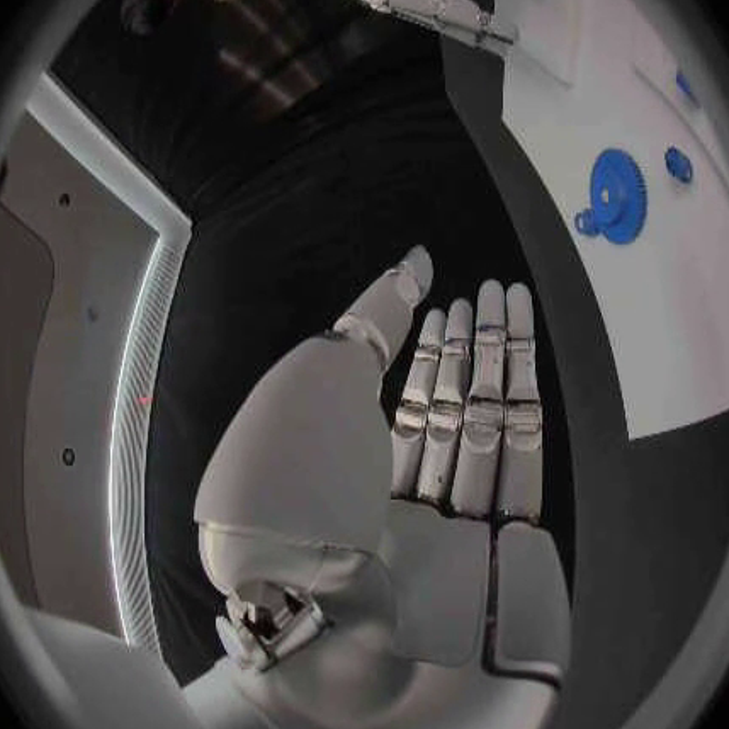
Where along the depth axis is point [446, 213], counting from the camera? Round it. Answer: Around 27 in
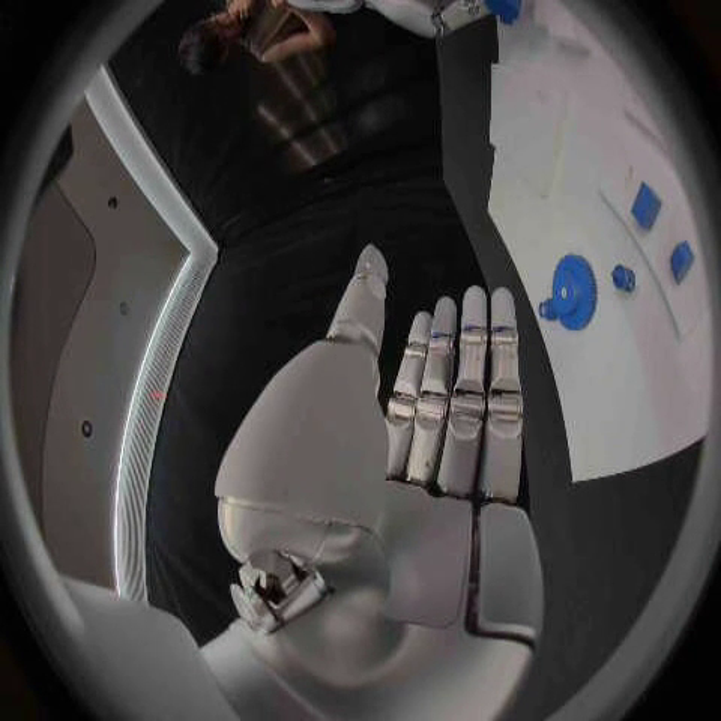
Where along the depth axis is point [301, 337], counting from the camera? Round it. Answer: Around 34 in
